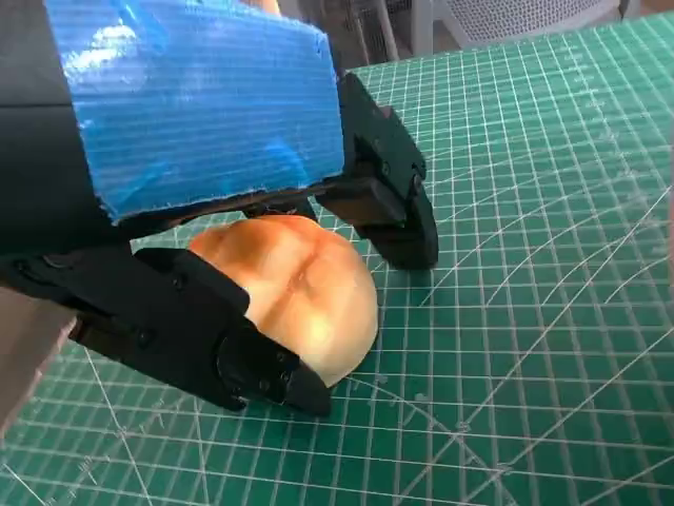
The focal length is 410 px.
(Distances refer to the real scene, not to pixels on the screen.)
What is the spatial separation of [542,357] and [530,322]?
0.014 meters

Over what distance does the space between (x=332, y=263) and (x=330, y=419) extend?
0.053 m

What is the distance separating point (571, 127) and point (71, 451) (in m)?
0.267

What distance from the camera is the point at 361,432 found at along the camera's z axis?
0.133m

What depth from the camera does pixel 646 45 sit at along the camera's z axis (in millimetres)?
243

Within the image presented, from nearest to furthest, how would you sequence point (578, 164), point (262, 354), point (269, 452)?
point (262, 354)
point (269, 452)
point (578, 164)

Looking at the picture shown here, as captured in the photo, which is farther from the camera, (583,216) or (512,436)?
(583,216)

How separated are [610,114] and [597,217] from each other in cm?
7.8

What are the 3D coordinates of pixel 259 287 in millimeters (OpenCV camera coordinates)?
(-22, 9, 119)

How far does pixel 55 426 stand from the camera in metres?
0.163

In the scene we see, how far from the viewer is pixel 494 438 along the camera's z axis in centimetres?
12.2

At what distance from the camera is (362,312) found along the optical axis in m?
0.132

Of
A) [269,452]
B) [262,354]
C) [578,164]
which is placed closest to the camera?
[262,354]

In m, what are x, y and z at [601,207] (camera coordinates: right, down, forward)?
(0.111, -0.020, 0.170)

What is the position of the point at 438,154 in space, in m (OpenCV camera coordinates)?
(0.056, -0.055, 0.223)

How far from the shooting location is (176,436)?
5.83 inches

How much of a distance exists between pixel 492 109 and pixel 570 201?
8.8 centimetres

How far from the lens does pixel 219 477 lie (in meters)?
0.135

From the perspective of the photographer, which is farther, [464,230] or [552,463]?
[464,230]

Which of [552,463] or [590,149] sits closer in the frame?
[552,463]

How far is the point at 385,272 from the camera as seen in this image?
0.176 m

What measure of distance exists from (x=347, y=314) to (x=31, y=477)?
0.134 metres

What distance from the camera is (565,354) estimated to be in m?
0.134
